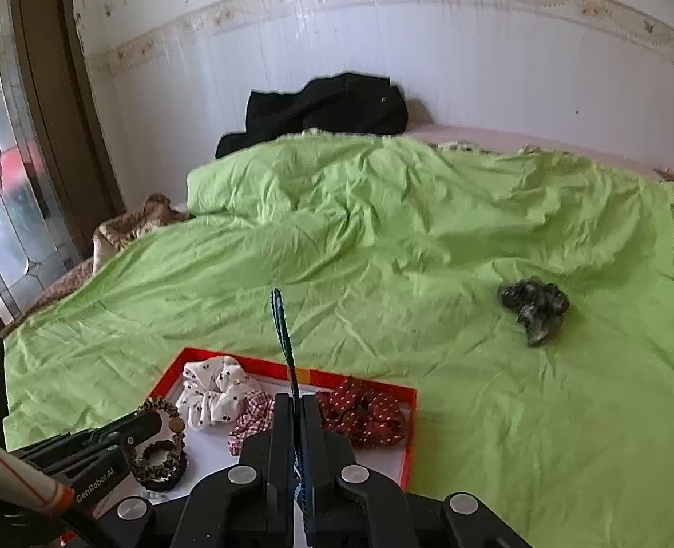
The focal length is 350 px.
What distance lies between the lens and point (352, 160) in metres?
0.592

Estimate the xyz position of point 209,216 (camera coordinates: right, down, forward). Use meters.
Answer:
(-0.251, -0.119, 0.666)

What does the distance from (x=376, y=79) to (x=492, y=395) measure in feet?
2.151

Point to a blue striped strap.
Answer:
[284,335]

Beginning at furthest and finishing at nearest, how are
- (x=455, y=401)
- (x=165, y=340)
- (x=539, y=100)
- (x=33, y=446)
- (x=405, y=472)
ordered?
(x=539, y=100) → (x=165, y=340) → (x=455, y=401) → (x=405, y=472) → (x=33, y=446)

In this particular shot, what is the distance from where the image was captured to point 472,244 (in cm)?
49.8

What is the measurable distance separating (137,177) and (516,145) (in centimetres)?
118.4

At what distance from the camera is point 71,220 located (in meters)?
0.889

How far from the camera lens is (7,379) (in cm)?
32.9

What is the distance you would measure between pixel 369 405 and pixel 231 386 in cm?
13.7

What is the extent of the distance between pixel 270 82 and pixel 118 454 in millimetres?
891

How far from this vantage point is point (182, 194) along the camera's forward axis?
1092 mm

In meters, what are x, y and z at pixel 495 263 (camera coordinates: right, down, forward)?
(0.237, -0.020, 0.488)

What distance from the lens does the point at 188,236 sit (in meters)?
0.598

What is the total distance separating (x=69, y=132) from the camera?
0.819 m

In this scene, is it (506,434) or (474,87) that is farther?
(474,87)

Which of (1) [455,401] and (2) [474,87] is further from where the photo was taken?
(2) [474,87]

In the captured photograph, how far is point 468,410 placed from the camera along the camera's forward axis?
326 mm
